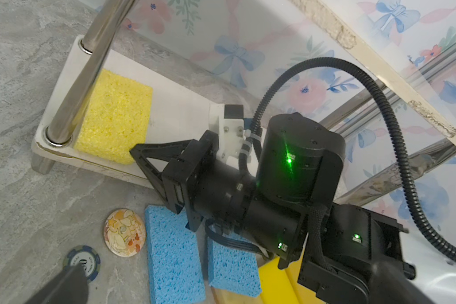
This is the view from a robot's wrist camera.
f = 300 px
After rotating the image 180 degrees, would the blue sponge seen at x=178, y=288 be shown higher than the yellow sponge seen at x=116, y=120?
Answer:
Yes.
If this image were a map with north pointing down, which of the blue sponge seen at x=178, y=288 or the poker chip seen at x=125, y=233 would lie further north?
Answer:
The blue sponge.
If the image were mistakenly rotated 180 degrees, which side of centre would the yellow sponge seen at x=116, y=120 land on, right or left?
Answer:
Right.
